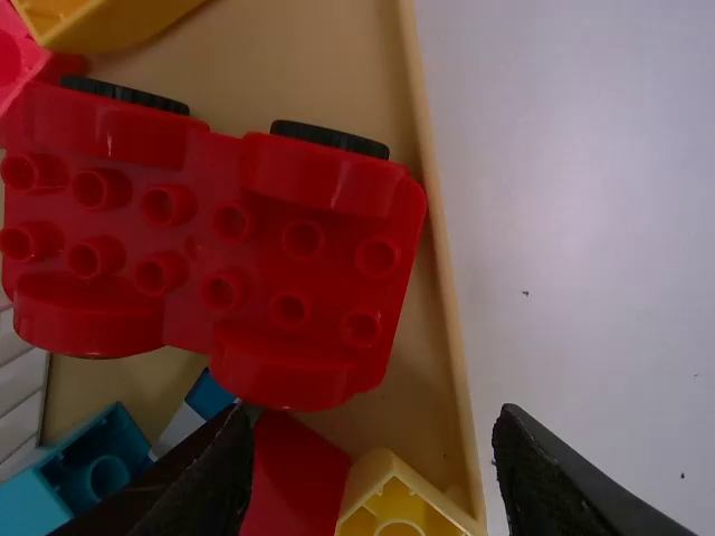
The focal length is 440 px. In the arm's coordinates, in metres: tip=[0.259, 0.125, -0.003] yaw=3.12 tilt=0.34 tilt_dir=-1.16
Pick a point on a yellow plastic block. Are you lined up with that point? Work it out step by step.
Yellow plastic block: at (388, 501)
Spot straight below the gripper: (383, 381)
Gap right in the picture ≈ 0.003 m
Gap up in the picture ≈ -0.024 m
Picture right, in the arm's axes = (cos(yaw), sin(yaw)) = (cos(3.12), sin(3.12)) = (-1.000, 0.022)
Picture up, in the arm's axes = (-sin(yaw), cos(yaw)) = (-0.022, -1.000)
Move = gap right × picture right + gap up × picture up = 0.003 × (-1.000, 0.022) + (-0.024) × (-0.022, -1.000) = (-0.002, 0.024) m
Goal = tip + move = (0.259, 0.125) + (-0.002, 0.024) = (0.257, 0.149) m
Distance to move = √((-0.002)² + 0.024²) = 0.024 m
Lined up (within 0.02 m)? 0.024 ≥ 0.02, so no
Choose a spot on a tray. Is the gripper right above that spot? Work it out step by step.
Tray: at (333, 64)
Spot straight below the gripper: (383, 381)
Gap right in the picture ≈ -0.012 m
Gap up in the picture ≈ 0.083 m
Picture right, in the arm's axes = (cos(yaw), sin(yaw)) = (cos(3.12), sin(3.12)) = (-1.000, 0.022)
Picture up, in the arm's axes = (-sin(yaw), cos(yaw)) = (-0.022, -1.000)
Move = gap right × picture right + gap up × picture up = -0.012 × (-1.000, 0.022) + 0.083 × (-0.022, -1.000) = (0.010, -0.083) m
Goal = tip + move = (0.259, 0.125) + (0.010, -0.083) = (0.269, 0.042) m
Distance to move = √(0.010² + (-0.083)²) = 0.084 m
Lined up (within 0.02 m)? 0.084 ≥ 0.02, so no
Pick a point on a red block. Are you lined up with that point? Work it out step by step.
Red block: at (259, 251)
Spot straight below the gripper: (383, 381)
Gap right in the picture ≈ -0.025 m
Gap up in the picture ≈ 0.038 m
Picture right, in the arm's axes = (cos(yaw), sin(yaw)) = (cos(3.12), sin(3.12)) = (-1.000, 0.022)
Picture up, in the arm's axes = (-sin(yaw), cos(yaw)) = (-0.022, -1.000)
Move = gap right × picture right + gap up × picture up = -0.025 × (-1.000, 0.022) + 0.038 × (-0.022, -1.000) = (0.024, -0.039) m
Goal = tip + move = (0.259, 0.125) + (0.024, -0.039) = (0.283, 0.086) m
Distance to move = √(0.024² + (-0.039)²) = 0.046 m
Lined up (within 0.02 m)? 0.046 ≥ 0.02, so no
